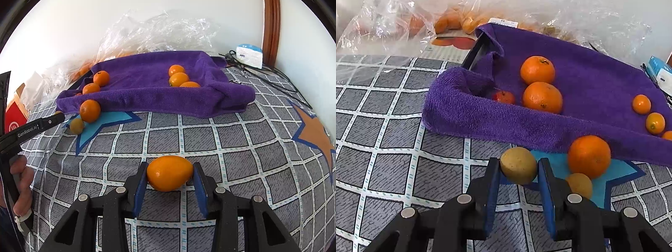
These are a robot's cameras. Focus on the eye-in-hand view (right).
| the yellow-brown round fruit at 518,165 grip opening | 0.8 in |
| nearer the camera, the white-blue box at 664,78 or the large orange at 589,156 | The large orange |
